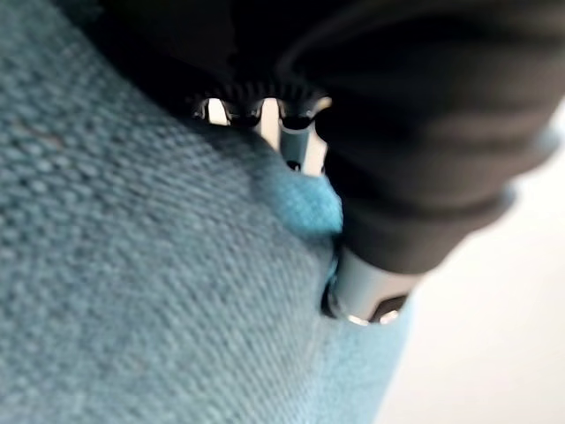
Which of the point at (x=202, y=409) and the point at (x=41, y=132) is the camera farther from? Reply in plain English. The point at (x=202, y=409) is the more distant one.
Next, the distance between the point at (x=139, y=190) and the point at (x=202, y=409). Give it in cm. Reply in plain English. That's roughly 6.0 cm.
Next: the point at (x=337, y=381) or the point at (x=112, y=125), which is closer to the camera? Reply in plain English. The closer one is the point at (x=112, y=125).
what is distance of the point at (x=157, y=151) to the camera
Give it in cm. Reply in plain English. The camera is 6.8 cm from the point at (x=157, y=151).
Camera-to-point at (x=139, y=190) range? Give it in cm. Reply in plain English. I'd estimate 6.2 cm.
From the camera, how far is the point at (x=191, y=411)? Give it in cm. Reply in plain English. It's 7.3 cm away.
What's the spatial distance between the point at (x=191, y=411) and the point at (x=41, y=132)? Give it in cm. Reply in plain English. I get 7.3 cm.
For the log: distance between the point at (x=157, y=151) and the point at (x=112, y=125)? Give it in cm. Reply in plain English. Around 1.0 cm, point to point.
